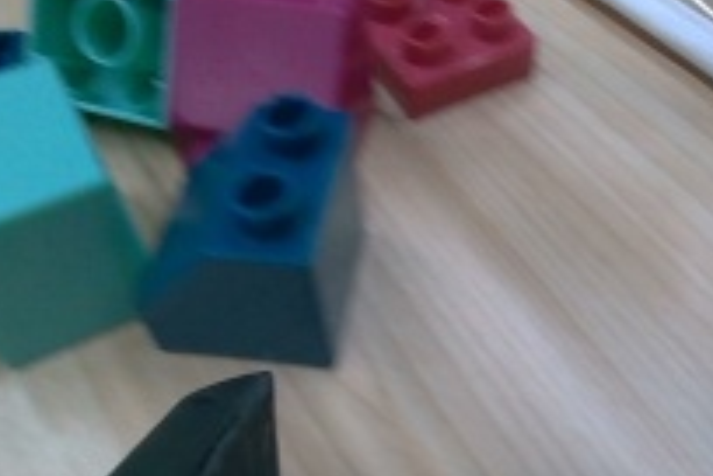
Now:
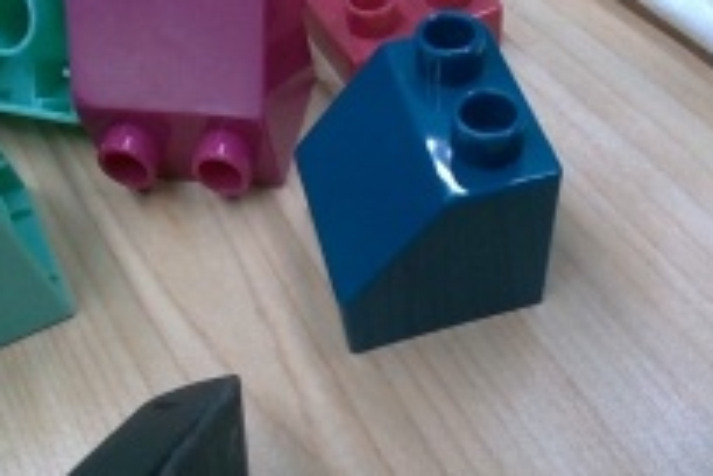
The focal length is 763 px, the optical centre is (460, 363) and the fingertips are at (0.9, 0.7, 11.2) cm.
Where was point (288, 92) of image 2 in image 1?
[352, 117]
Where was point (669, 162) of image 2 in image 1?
[685, 176]
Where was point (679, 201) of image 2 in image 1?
[696, 210]
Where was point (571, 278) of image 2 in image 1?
[603, 274]
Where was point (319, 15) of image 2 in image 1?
[380, 49]
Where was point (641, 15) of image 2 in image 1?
[655, 48]
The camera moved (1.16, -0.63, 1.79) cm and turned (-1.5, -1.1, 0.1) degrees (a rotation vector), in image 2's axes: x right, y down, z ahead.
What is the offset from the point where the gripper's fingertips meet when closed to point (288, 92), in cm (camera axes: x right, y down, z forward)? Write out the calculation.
In image 1: (352, 117)
Lens distortion: small
With the camera's turn undone = (352, 117) rotated by (1.5, 1.1, -0.1) degrees = (366, 96)
Disparity in x = 366 - 288 = 78 px
Pixels from centre = 366 - 460 = -94 px
Depth = (focal length * move right - pixels from centre * move ahead) / disparity = (763 * 1.16 - (-94) * 1.79) / 78 = (885.08 - (-168.26)) / 78 = 1053.34 / 78 = 13.5 cm
Right of the camera = (x - centre x) * depth / focal length = (288 - 460) * 13.5 / 763 = -3.0 cm
Down from the camera = (y - centre y) * depth / focal length = (92 - 363) * 13.5 / 763 = -4.8 cm
From the fingertips = (right, down, depth) - fingertips = (-3.0, -4.8, 13.5) - (0.9, 0.7, 11.2) = (-3.9, -5.5, 2.3) cm
Would the fingertips close on that exact spot? no
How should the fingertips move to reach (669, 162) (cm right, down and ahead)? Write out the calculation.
In image 1: (685, 176)
Lens distortion: small
With the camera's turn undone = (685, 176) rotated by (1.5, 1.1, -0.1) degrees = (702, 153)
Disparity in x = 702 - 669 = 33 px
Pixels from centre = 702 - 460 = 242 px
Depth = (focal length * move right - pixels from centre * move ahead) / disparity = (763 * 1.16 - 242 * 1.79) / 33 = (885.08 - 433.18) / 33 = 451.9 / 33 = 13.7 cm
Right of the camera = (x - centre x) * depth / focal length = (669 - 460) * 13.7 / 763 = 3.8 cm
Down from the camera = (y - centre y) * depth / focal length = (162 - 363) * 13.7 / 763 = -3.6 cm
From the fingertips = (right, down, depth) - fingertips = (3.8, -3.6, 13.7) - (0.9, 0.7, 11.2) = (2.9, -4.3, 2.5) cm
Would the fingertips close on that exact spot? no
